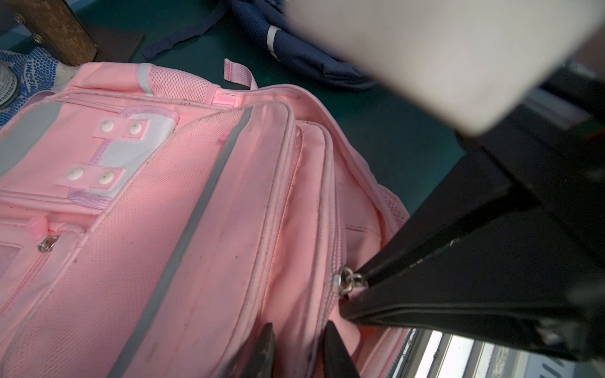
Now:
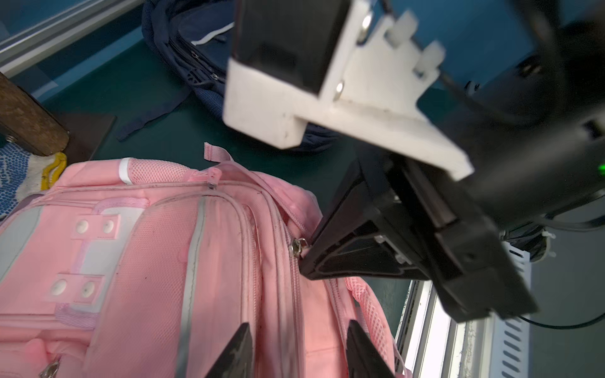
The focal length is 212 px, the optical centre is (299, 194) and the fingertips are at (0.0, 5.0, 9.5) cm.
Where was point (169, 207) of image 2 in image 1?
[213, 119]
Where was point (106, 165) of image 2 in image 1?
[124, 68]
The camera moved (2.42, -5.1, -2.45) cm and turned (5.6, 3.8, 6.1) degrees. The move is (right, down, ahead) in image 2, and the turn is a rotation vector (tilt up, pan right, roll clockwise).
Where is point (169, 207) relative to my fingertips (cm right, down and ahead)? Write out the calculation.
Same point in image 1: (213, 119)
Lens distortion: small, but non-square pixels can throw off triangulation
Depth by eye ≈ 20.2 cm
Right of the camera = (x − centre x) × depth ÷ focal length = (169 − 299) × 20.2 ÷ 212 = -12.4 cm
Down from the camera = (y − centre y) × depth ÷ focal length = (207 − 194) × 20.2 ÷ 212 = 1.2 cm
From the fingertips = (right, down, depth) − fingertips = (-12.4, 1.2, 20.2) − (0.0, 5.0, 9.5) = (-12.4, -3.8, 10.7) cm
If I closed now, would that point be between the fingertips? no
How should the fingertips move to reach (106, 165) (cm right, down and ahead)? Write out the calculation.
Same point in image 1: (124, 68)
Lens distortion: small
With the camera's turn undone = (124, 68) rotated by (-5.6, -3.8, -6.1) degrees = (97, 108)
Disparity in y = 108 − 165 = -57 px
Pixels from centre = 108 − 194 = -86 px
Depth = (focal length × move down − pixels from centre × move ahead) ÷ disparity = (212 × (-5.1) − (-86) × (-2.45)) ÷ (-57) = (-1081.2 − 210.7) ÷ (-57) = -1291.9 ÷ (-57) = 22.7 cm
Right of the camera ≈ -20.8 cm
Down from the camera ≈ -3.0 cm
From the fingertips = (right, down, depth) − fingertips = (-20.8, -3.0, 22.7) − (0.0, 5.0, 9.5) = (-20.8, -8.0, 13.2) cm
If I closed now, would that point be between the fingertips? no
